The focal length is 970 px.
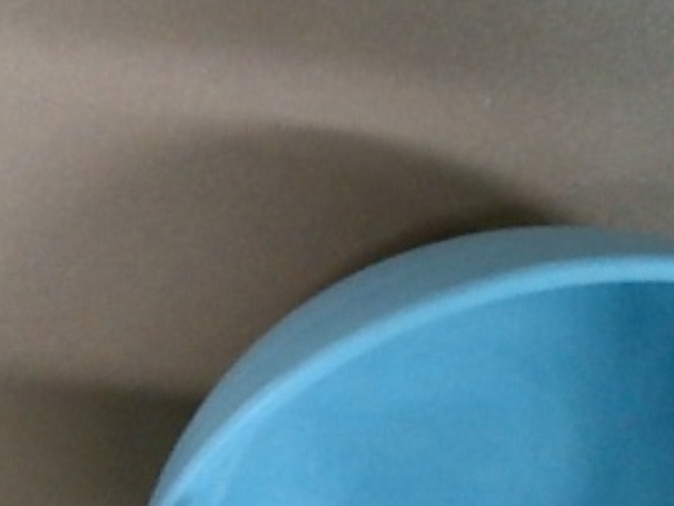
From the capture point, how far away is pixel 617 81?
0.567 ft

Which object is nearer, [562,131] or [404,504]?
[562,131]

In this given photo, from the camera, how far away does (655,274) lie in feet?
0.425

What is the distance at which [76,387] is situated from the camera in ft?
0.607

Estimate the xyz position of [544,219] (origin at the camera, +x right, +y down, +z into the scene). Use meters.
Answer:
(0.037, -0.006, 0.182)

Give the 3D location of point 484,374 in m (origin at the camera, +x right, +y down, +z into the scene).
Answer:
(0.027, 0.023, 0.188)

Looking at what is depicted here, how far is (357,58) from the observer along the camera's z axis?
6.53 inches

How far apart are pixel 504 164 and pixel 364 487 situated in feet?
0.224

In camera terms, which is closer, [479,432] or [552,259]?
[552,259]

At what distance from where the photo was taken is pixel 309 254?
17.9cm

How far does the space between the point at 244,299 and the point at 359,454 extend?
3.8 centimetres

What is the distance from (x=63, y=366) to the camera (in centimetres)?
18.3

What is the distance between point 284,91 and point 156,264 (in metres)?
0.039

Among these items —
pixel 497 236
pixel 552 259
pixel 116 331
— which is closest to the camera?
pixel 552 259

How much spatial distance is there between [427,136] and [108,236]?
0.194 ft

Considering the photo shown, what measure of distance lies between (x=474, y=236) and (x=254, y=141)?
0.041 meters

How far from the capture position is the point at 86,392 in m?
0.186

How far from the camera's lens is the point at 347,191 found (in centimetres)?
17.5

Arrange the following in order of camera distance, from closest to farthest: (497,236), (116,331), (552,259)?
1. (552,259)
2. (497,236)
3. (116,331)

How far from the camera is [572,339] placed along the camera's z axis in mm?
185

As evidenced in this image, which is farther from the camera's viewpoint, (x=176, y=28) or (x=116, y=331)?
(x=116, y=331)

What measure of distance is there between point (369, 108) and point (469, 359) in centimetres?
5.1

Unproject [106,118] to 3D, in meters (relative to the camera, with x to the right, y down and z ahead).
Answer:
(-0.040, -0.023, 0.165)
